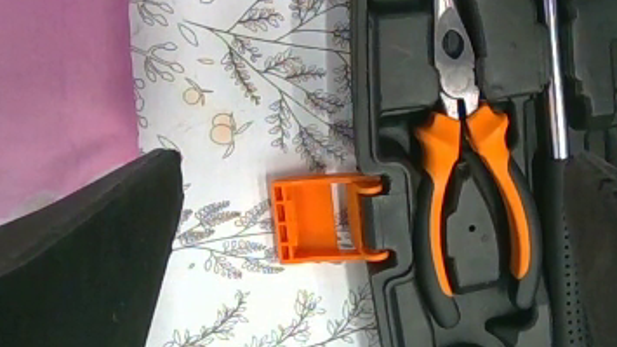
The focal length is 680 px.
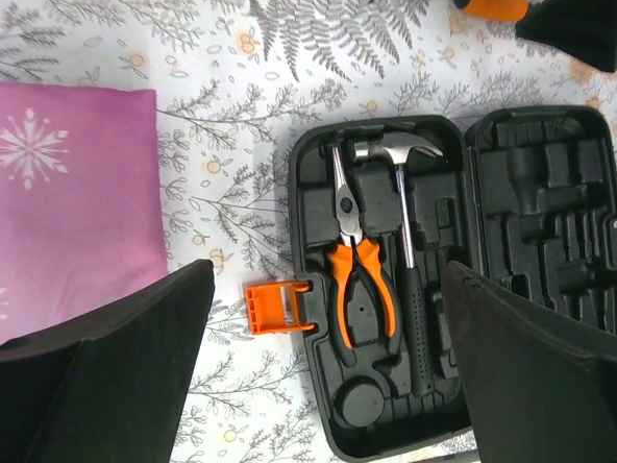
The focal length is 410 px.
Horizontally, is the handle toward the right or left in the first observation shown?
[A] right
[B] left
A

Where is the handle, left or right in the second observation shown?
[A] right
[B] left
A

